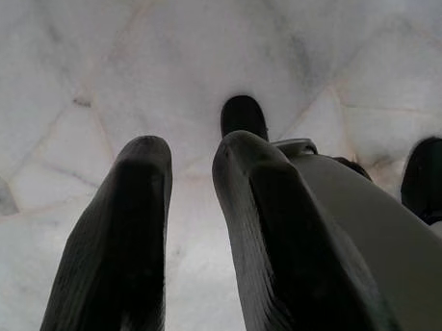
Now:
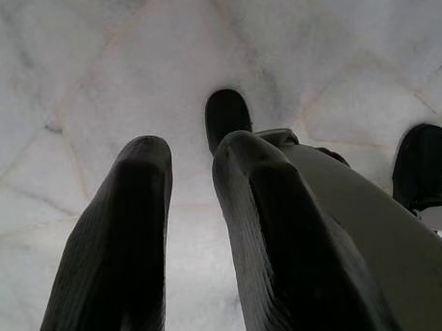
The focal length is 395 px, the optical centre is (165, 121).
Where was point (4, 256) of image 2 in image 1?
[33, 232]
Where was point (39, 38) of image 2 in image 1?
[66, 12]
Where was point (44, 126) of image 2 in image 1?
[73, 100]
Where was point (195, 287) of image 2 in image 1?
[226, 260]
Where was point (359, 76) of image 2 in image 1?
[390, 40]
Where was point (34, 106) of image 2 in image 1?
[62, 80]
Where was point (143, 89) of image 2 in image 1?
[171, 59]
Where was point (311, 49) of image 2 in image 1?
[340, 15]
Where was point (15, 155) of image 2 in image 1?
[44, 130]
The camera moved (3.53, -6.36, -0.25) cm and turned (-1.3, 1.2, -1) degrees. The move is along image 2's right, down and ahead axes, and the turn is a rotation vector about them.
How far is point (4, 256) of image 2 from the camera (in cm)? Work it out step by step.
Same point in image 1: (33, 232)
Lens distortion: small
Corrected for the turn = (33, 232) rotated by (1.3, -1.2, 1) degrees = (23, 221)
Disparity in y = 221 - 256 = -35 px
Pixels from centre = 221 - 121 = 100 px
Depth = (focal length * move down - pixels from centre * move ahead) / disparity = (395 * (-6.36) - 100 * (-0.25)) / (-35) = (-2512.2 - (-25)) / (-35) = -2487.2 / (-35) = 71.1 cm
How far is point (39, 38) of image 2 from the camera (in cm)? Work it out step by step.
Same point in image 1: (66, 12)
Lens distortion: small
Corrected for the turn = (66, 12) rotated by (1.3, -1.2, 1) degrees = (58, 0)
Disparity in y = 0 - 38 = -38 px
Pixels from centre = 0 - 121 = -121 px
Depth = (focal length * move down - pixels from centre * move ahead) / disparity = (395 * (-6.36) - (-121) * (-0.25)) / (-38) = (-2512.2 - 30.25) / (-38) = -2542.45 / (-38) = 66.9 cm
